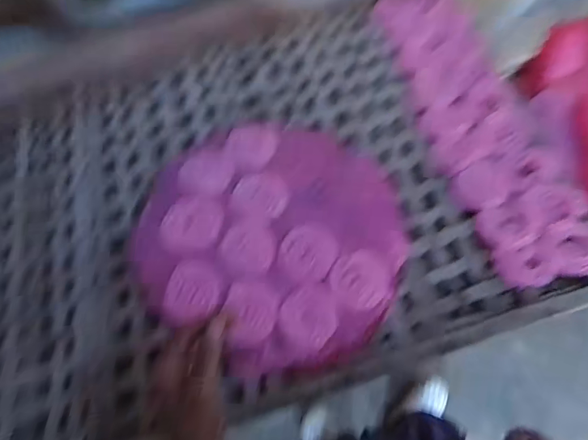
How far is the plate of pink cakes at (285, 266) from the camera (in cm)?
57.4
